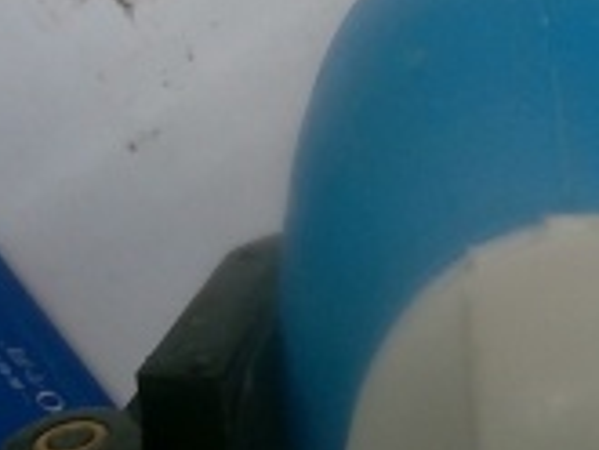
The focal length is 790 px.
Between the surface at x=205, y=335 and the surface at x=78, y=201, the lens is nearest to the surface at x=205, y=335.
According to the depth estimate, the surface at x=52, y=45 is 249 millimetres from the camera.
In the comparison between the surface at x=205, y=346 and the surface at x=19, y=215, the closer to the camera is the surface at x=205, y=346.
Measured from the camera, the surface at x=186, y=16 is 242 millimetres away.
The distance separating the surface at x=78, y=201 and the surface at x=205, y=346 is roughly 178 millimetres.
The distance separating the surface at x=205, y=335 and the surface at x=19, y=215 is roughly 184 millimetres.
